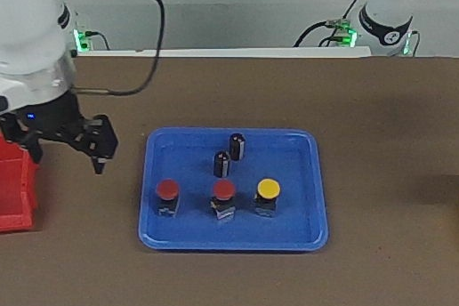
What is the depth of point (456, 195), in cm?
103.5
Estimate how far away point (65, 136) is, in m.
0.692
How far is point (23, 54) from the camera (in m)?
0.559
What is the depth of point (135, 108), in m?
1.153
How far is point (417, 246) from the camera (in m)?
0.973
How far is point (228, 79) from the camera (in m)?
1.207
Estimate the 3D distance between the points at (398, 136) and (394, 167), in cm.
7.8
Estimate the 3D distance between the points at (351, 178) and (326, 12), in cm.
105.9
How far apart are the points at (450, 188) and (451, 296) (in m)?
0.223
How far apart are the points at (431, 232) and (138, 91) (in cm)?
65.4
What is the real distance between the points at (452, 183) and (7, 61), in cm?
84.2
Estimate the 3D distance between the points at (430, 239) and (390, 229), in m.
0.072
